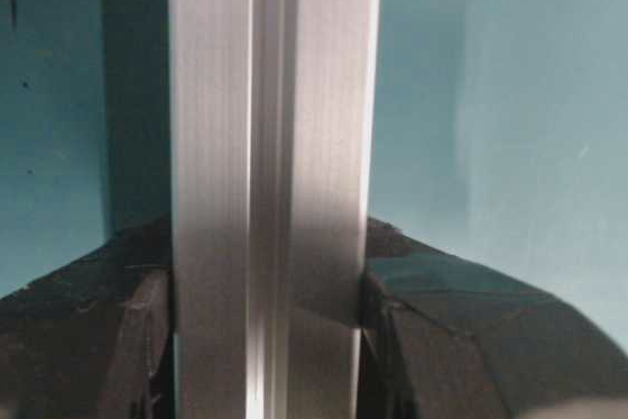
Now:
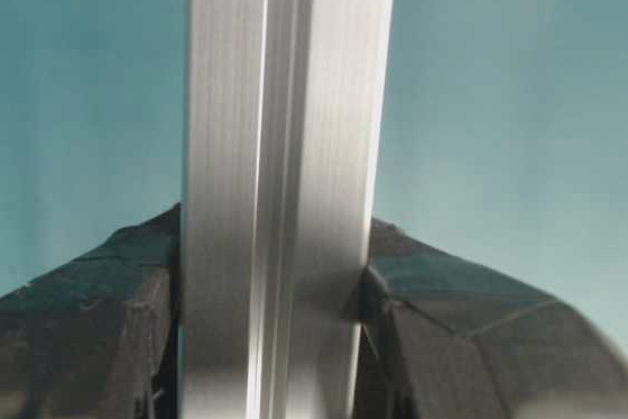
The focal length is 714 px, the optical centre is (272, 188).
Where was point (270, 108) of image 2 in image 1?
moved
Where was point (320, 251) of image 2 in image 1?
moved
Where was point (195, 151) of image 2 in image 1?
moved
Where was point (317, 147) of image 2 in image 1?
moved
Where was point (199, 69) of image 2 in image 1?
moved
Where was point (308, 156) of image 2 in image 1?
moved
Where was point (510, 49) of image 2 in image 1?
out of view
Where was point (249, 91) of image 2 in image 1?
moved
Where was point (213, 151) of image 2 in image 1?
moved
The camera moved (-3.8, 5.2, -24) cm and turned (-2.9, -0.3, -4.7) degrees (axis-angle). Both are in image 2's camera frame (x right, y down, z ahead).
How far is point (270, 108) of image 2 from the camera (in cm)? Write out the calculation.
Same point in image 1: it moved, so can't triangulate
Estimated depth ≈ 11.0 cm
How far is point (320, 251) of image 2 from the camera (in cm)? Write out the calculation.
Same point in image 1: it moved, so can't triangulate
Estimated depth ≈ 11.2 cm
